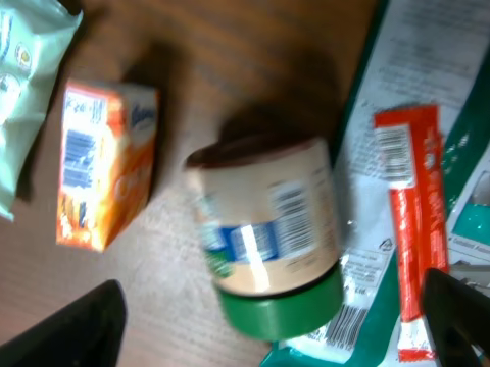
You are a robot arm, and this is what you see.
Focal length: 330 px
Query: After a quarter turn counterclockwise, is the green lid below or above the orange tissue pack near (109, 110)?
Result: above
Query: To make the green lid bump the green package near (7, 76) by a sideways shove, should the shove go leftward or rightward, as the camera sees it?
Result: leftward
Query: If you convert top-origin pixel y to y-up coordinates using y' = height - y, which has the larger y', the green lid or the orange tissue pack?
Result: the orange tissue pack
Query: In a y-up frame laid over the photo, is the y component of the offset vector from the orange tissue pack toward the green lid positive or negative?
Result: negative
Query: If the image's left-right axis were reversed, which side of the green package would the orange tissue pack be on: right or left?
Result: left
